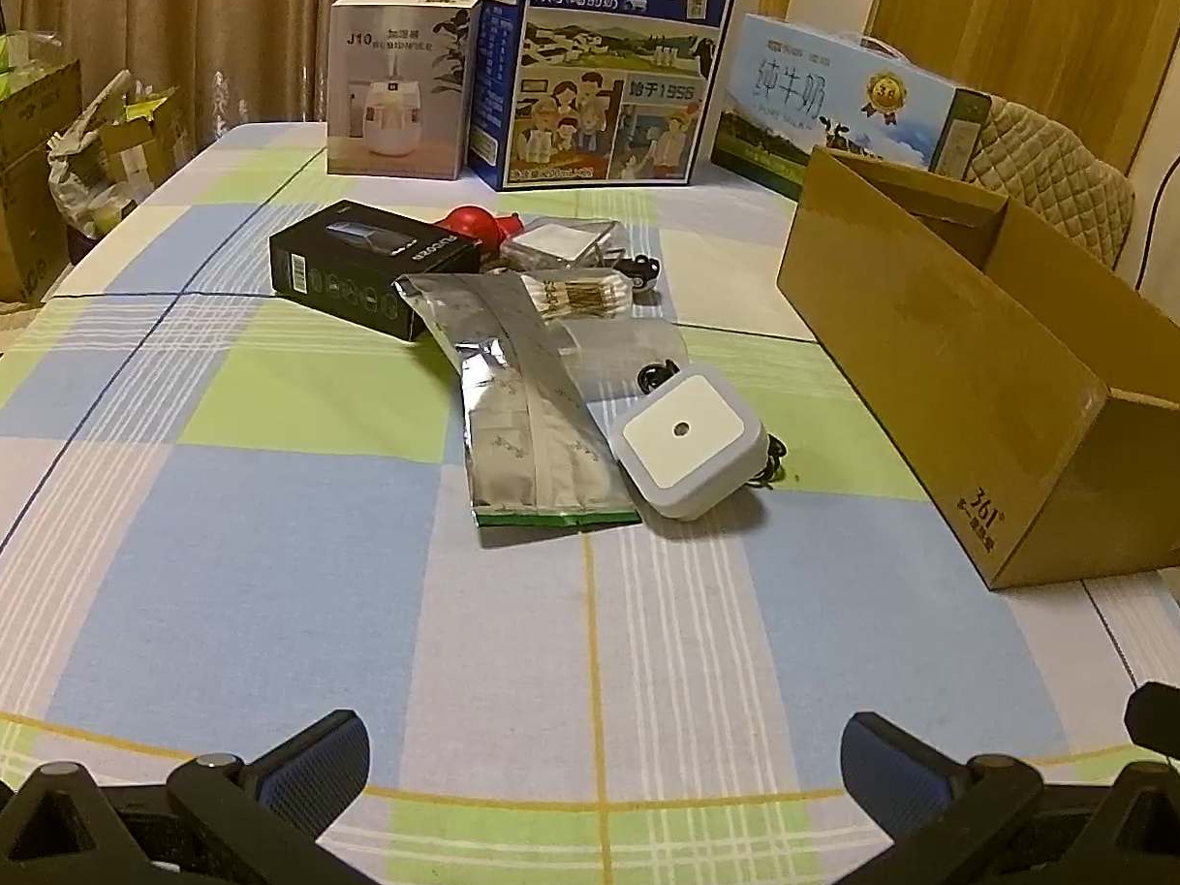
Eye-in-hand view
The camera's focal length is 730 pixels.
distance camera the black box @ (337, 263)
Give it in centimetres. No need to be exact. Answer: Approx. 41 cm
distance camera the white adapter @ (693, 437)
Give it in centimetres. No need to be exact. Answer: Approx. 34 cm
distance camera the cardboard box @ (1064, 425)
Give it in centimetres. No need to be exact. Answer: Approx. 30 cm
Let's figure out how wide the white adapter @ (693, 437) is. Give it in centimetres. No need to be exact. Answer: Approx. 7 cm
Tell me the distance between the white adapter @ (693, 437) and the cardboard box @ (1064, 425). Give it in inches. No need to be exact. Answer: Approx. 7 in
